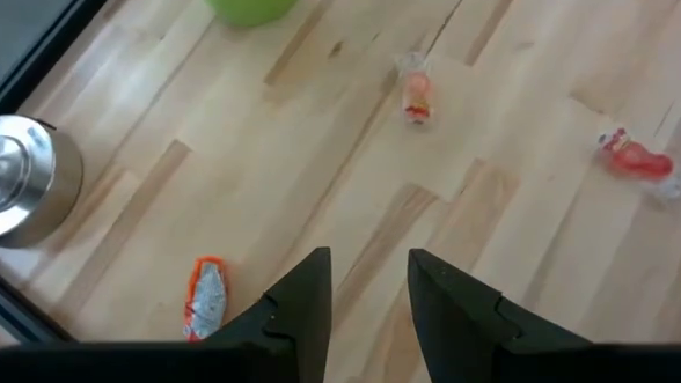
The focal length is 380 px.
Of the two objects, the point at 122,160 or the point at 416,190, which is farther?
the point at 122,160

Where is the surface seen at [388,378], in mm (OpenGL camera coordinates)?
(38, -150, -295)

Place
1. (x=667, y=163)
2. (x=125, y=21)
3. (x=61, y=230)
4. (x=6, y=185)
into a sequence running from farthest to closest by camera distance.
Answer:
(x=125, y=21)
(x=61, y=230)
(x=6, y=185)
(x=667, y=163)

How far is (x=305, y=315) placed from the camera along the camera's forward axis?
6.6 cm

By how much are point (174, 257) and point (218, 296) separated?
6.6 centimetres

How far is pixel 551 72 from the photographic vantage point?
1.147ft

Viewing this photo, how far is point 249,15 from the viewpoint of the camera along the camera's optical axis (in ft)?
1.249

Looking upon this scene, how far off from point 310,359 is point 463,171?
29.2 cm

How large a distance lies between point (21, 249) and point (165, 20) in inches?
11.06

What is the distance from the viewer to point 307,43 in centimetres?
38.8

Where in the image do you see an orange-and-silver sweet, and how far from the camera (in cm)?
[204,299], 30.8 cm

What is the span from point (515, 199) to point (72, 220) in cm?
41.9

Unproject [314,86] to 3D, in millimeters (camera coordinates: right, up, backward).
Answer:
(-26, 104, -374)

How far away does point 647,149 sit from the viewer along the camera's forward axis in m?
0.320

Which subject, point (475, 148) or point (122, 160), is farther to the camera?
point (122, 160)

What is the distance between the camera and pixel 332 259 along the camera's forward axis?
32.6 cm

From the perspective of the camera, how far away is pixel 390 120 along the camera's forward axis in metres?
0.355

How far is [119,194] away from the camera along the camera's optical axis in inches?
14.41
